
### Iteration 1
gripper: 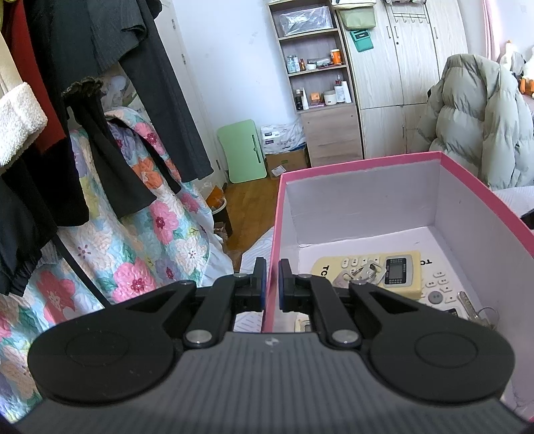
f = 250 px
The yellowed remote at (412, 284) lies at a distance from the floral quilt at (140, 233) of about 84.6cm.
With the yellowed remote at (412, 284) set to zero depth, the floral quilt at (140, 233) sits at 60.0cm.
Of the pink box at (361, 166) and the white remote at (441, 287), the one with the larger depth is the pink box.

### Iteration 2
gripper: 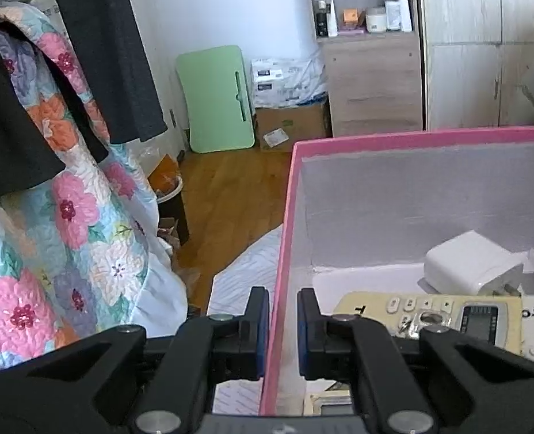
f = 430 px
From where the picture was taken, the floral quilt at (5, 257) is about 59.9cm away.
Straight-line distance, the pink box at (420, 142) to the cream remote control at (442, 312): 11.4cm.
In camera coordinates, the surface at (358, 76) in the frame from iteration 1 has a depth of 162.8cm.
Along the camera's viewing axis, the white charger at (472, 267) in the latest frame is 26.7cm out.
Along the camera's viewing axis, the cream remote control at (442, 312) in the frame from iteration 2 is 24.4cm out.
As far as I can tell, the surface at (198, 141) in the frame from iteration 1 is 84.0cm from the camera.
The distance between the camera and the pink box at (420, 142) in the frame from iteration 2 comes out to 27.4cm.
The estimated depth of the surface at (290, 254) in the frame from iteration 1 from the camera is 24.5cm.
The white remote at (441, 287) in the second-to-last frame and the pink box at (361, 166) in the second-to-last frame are 16.6cm apart.
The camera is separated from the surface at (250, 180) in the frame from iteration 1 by 255.3cm.
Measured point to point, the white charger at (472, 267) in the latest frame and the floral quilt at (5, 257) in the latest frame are 65.3cm apart.
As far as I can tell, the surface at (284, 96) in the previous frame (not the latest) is 209.1cm from the camera.
